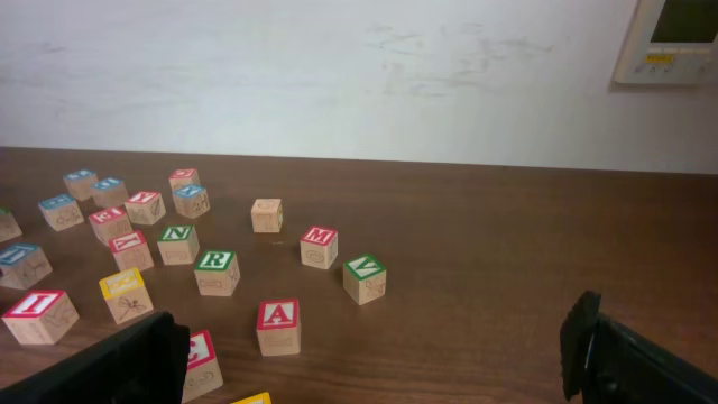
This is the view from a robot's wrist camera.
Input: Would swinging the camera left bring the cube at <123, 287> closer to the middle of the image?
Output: yes
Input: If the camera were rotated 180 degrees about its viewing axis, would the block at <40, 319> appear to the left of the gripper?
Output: no
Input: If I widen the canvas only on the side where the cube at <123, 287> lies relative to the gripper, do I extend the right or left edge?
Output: left
